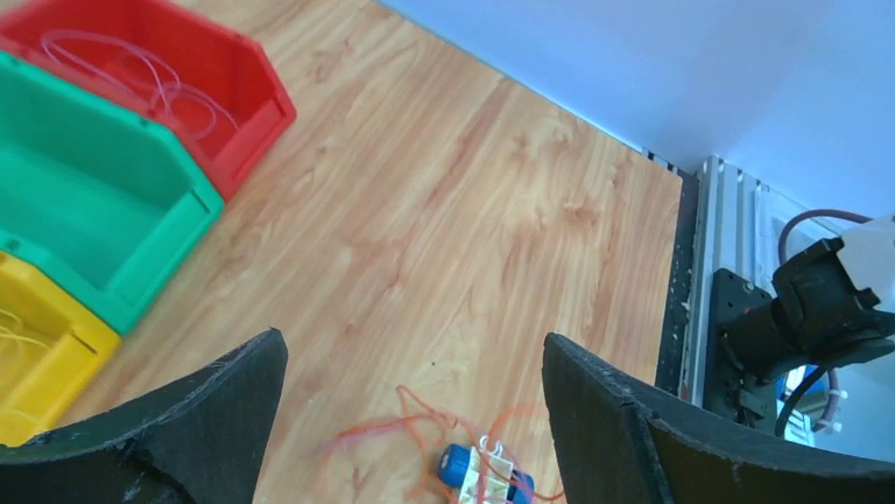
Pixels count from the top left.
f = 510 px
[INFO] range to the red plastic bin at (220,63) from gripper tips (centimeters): 36.5
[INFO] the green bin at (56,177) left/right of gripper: left
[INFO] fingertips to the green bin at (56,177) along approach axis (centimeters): 21.5
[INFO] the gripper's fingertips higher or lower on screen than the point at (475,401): higher
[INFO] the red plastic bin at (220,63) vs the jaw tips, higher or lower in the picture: higher
